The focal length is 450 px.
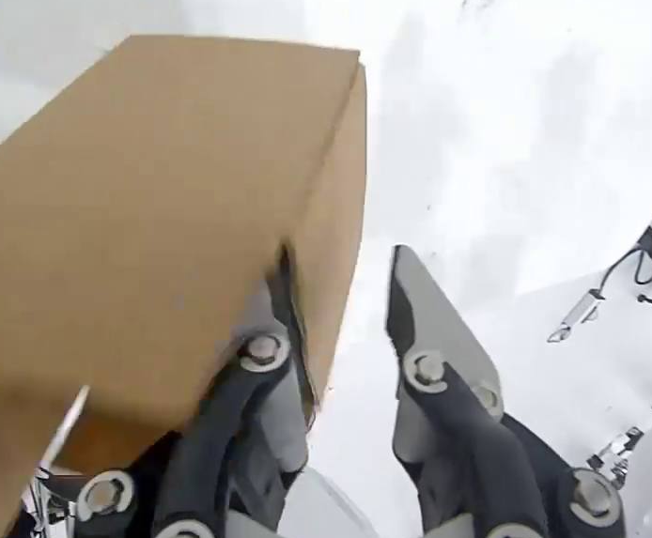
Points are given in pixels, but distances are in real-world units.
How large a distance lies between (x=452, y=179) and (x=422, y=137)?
53 mm

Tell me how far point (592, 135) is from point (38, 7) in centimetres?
39.3

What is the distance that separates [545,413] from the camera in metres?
3.926

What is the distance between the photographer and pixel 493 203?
14.45 inches

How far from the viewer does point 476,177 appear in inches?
13.27

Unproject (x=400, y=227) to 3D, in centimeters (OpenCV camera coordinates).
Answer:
(5.6, -3.1, 33.6)

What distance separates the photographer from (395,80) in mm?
251

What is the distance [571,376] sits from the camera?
3.522 meters

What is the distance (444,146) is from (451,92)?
0.124ft

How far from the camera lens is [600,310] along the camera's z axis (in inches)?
109.38

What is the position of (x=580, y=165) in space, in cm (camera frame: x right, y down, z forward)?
(22.9, -9.3, 39.0)

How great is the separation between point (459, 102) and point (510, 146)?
7.3cm

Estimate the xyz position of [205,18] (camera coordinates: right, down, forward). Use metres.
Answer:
(-0.052, -0.107, 0.190)

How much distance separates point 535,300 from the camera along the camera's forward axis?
2298 mm

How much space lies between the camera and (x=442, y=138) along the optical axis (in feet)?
0.972

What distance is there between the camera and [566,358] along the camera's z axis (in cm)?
312.6

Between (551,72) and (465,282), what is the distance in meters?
0.198
